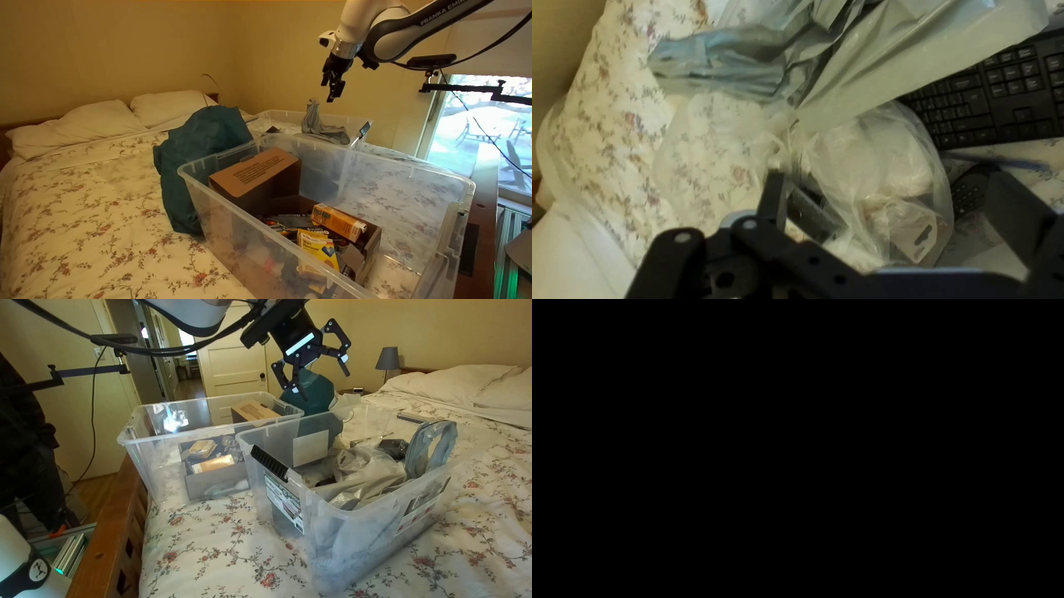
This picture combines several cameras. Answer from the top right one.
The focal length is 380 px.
Work out how much farther the spot at pixel (930, 138) lies from the camera than the sack at pixel (923, 38) does. Use cm. Round it. Say it as you would aloud.
=> Nineteen centimetres
Report the depth value at the spot at pixel (628, 138). Use cm. Round it. Say it as you would aloud.
=> Ninety-nine centimetres
How far away from the viewer does the keyboard at pixel (1047, 92) sit? Use cm. Round it. Say it as you would aloud.
=> Forty-two centimetres
From the camera's point of view, which is nearer: the spot at pixel (566, 26) or the spot at pixel (994, 19)?
=> The spot at pixel (994, 19)
What distance is the spot at pixel (603, 81) from the camera at? Use cm. Round it. Say it as you would aloud.
=> Ninety-seven centimetres
What's the distance from my viewpoint to the spot at pixel (1059, 285)? Use cm. Round it. Say it as you would aloud.
=> Eight centimetres
What is the distance between the keyboard at pixel (1047, 92) and the spot at pixel (566, 26), measured point to point? Use cm. Round it. Say it as you would aloud.
=> One hundred thirteen centimetres
